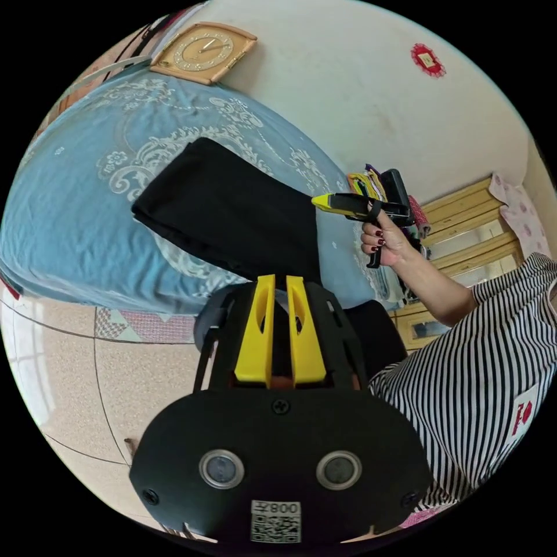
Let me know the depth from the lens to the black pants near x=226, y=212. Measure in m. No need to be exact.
0.26 metres

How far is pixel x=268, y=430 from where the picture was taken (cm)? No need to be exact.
4 centimetres

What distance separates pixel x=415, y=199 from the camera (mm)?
1285 millimetres

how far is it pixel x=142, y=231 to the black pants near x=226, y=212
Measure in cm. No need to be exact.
14 centimetres

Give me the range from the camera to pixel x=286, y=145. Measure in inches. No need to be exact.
22 inches

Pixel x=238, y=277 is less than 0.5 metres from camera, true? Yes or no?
yes

